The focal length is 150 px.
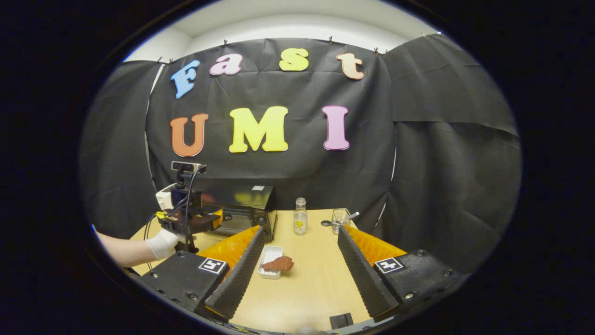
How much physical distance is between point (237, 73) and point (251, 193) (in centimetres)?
88.6

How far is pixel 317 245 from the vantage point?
525 millimetres

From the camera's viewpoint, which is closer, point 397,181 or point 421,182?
point 421,182

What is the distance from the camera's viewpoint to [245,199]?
0.54 m

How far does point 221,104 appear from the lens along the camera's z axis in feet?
2.47

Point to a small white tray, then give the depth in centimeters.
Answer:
(269, 255), 43.6 centimeters

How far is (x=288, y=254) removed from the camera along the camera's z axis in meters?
0.47

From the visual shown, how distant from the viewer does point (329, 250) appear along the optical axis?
19.39 inches

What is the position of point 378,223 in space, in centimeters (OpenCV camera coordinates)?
(67.8, 48.5, 103.8)

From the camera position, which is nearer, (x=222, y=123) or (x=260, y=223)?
(x=260, y=223)

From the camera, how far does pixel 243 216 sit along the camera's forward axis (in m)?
0.50

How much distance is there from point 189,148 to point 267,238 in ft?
2.67

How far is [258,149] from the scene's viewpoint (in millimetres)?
847

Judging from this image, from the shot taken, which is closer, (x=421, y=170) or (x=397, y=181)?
(x=421, y=170)

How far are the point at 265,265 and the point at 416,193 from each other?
0.90 metres

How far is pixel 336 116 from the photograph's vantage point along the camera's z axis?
0.82 metres

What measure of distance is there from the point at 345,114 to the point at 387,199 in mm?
773

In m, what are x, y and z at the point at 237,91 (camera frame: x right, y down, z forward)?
(-0.381, -0.579, 0.747)

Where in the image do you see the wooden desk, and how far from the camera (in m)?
[311,279], 0.347 m

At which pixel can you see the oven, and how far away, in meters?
[244,209], 0.494 meters
